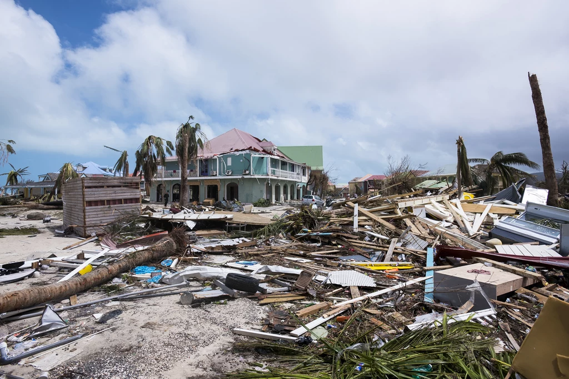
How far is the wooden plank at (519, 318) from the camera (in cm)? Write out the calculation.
Edge pixels: (505, 309), (532, 327)
Actual span ≈ 42.8 cm
Span in the image = √((532 - 505)² + (327 - 309)²) = 32 px
Focal length ≈ 310 px
Distance = focal length × actual span / span in the image = 310 × 42.8 / 32 = 414.6 cm
